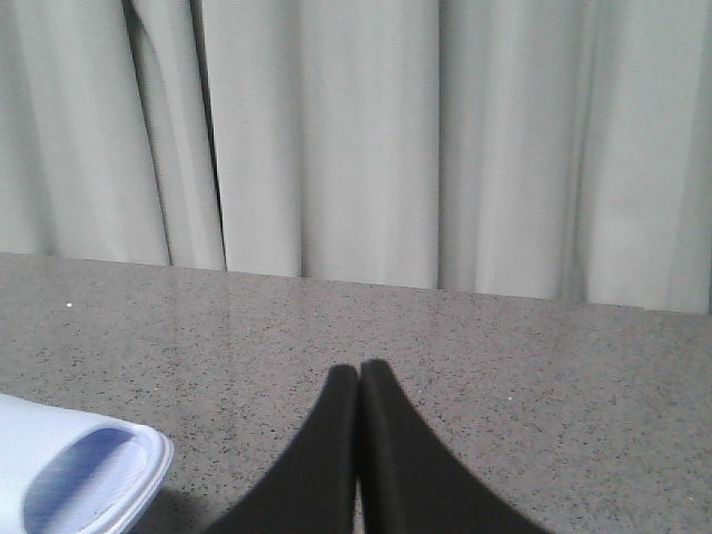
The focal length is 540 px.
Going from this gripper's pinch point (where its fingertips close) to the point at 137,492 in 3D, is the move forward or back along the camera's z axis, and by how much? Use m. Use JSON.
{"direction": "forward", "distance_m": 0.126}

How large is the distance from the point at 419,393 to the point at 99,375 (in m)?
0.275

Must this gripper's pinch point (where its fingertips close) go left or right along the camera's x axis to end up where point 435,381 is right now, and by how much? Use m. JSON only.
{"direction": "right", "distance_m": 0.064}

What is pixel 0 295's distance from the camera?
612mm

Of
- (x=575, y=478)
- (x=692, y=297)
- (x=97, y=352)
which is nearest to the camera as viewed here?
(x=575, y=478)

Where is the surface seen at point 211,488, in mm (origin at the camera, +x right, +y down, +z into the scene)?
(-96, 152, 356)

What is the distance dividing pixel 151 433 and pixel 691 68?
554 millimetres

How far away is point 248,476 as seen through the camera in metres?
0.366

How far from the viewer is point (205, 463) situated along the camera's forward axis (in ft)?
1.236

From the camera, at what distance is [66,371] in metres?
0.479

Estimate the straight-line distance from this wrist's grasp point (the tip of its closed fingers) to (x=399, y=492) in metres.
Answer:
0.049

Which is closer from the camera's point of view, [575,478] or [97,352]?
[575,478]

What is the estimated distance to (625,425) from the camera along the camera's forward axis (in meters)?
0.420

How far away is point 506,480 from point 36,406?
0.956 feet

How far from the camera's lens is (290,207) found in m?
0.643

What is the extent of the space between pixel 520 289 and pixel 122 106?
0.502 meters

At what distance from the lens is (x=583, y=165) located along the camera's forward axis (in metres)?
0.593

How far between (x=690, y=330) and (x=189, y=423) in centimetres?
48.8

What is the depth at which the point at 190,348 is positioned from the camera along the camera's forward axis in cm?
51.3

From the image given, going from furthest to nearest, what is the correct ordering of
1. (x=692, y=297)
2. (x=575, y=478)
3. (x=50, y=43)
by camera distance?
(x=50, y=43) > (x=692, y=297) > (x=575, y=478)

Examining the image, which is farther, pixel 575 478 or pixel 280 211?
pixel 280 211

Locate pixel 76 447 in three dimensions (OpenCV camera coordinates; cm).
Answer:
(-14.3, 9.7, 27.7)

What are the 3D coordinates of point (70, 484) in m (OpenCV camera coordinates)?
(-0.142, 0.112, 0.269)

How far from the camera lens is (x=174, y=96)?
615mm

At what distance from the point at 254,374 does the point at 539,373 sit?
9.86 inches

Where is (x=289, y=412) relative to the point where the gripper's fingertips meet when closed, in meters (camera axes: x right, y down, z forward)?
(-0.056, 0.091, 0.312)

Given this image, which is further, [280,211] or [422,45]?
[280,211]
